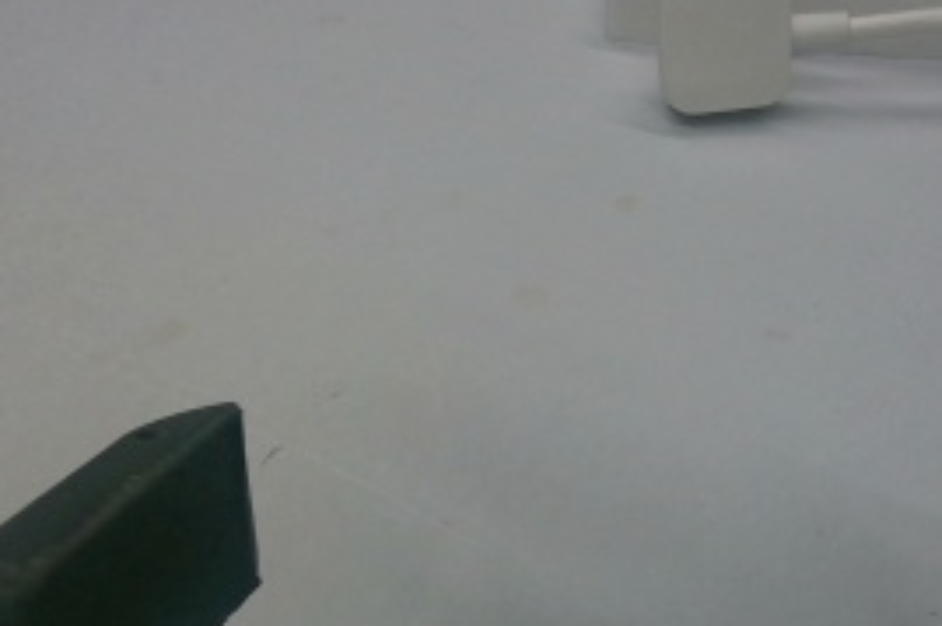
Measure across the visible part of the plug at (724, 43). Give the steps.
True size ≈ 3.6 cm
Edges: (660, 43), (789, 43)
Size in the image = 789 - 660 = 129 px
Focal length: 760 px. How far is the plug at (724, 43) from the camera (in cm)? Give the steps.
Distance from the camera = focal length * true size / size in the image = 760 * 3.6 / 129 = 21.2 cm
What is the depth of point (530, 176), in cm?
21.9
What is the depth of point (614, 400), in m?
0.167
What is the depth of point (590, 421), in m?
0.163
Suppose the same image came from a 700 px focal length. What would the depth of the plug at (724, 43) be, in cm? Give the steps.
Distance from the camera = focal length * true size / size in the image = 700 * 3.6 / 129 = 19.5 cm
